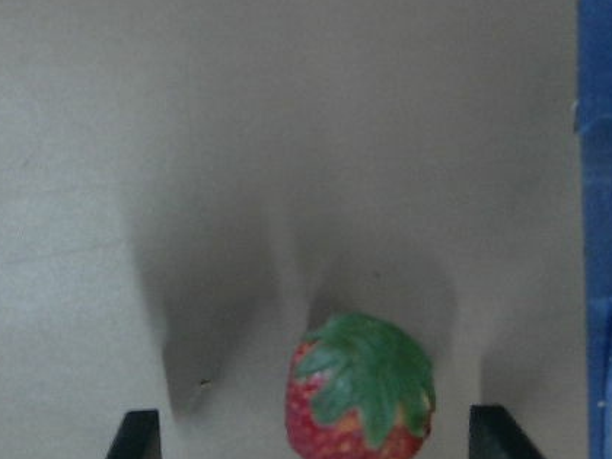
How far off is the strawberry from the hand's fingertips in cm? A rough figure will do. 4 centimeters
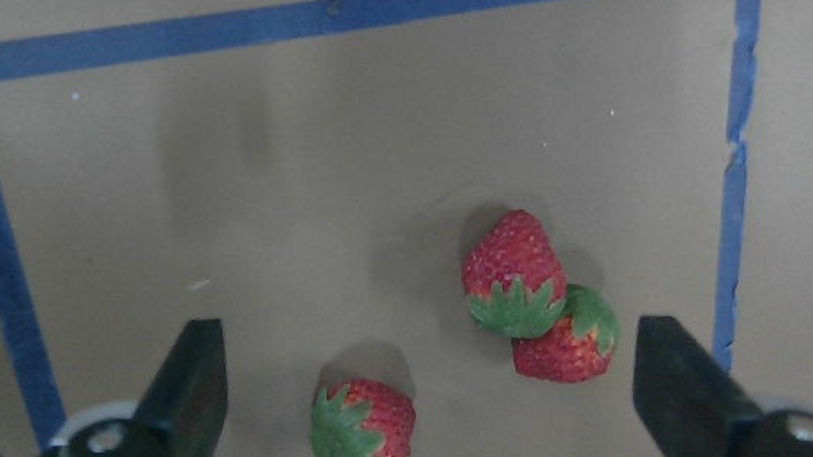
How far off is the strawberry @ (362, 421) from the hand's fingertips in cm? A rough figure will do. 6 centimeters
